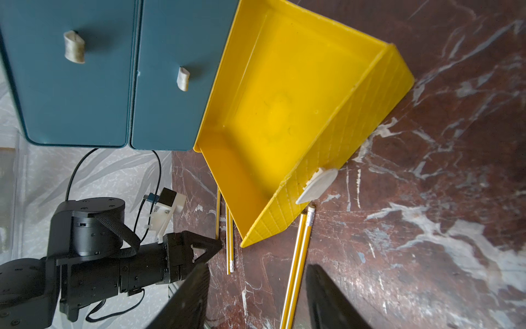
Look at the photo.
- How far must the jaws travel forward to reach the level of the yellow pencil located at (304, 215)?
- 96mm.
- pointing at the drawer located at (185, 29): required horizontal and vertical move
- Left: 64mm, up: 115mm.
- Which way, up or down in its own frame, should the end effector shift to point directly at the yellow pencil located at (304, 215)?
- Down.
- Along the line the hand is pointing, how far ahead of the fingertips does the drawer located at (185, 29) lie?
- 129mm.
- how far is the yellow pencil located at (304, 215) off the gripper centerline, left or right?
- Right: 50mm.
